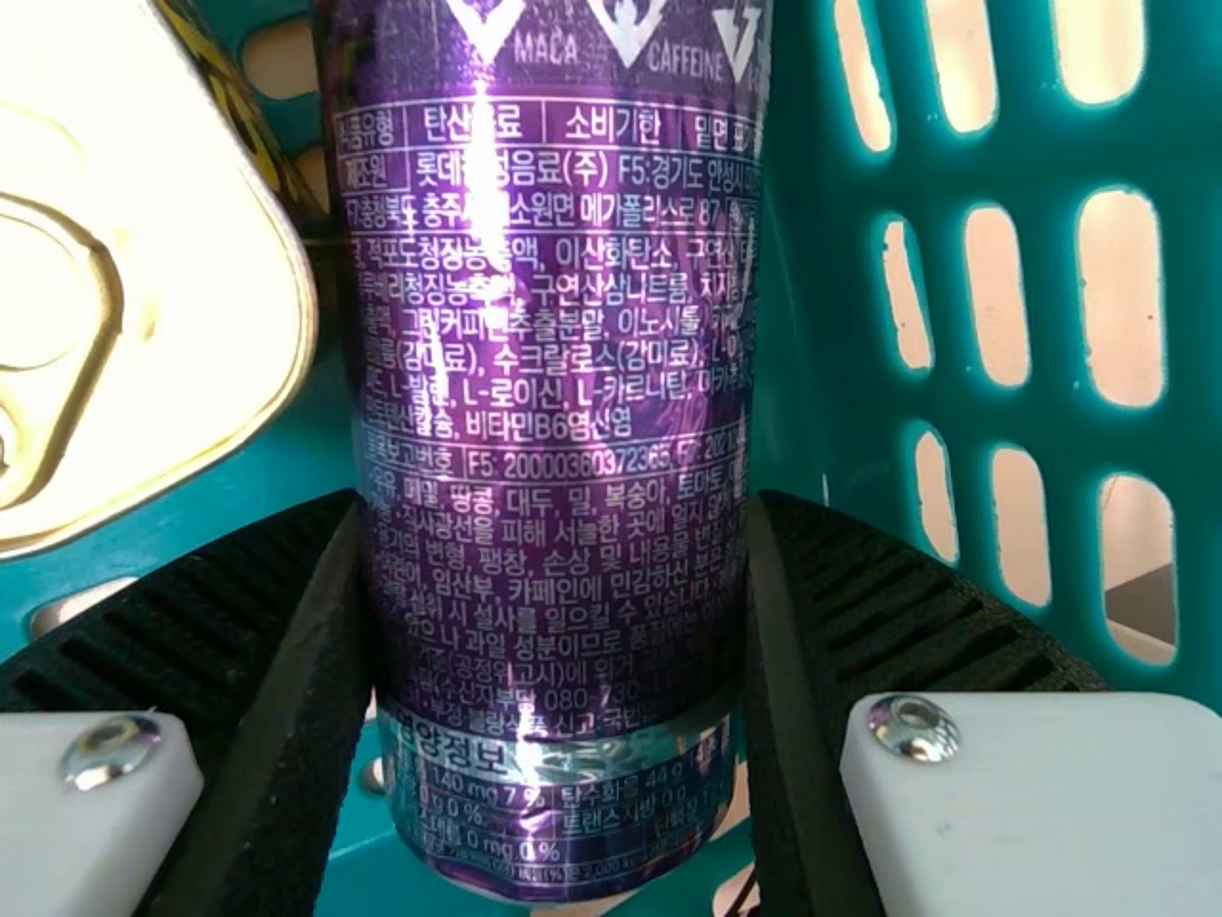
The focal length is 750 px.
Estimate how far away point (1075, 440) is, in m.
0.095
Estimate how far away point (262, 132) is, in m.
0.092
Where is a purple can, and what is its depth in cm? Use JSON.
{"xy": [552, 342], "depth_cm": 8.5}
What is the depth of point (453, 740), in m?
0.098
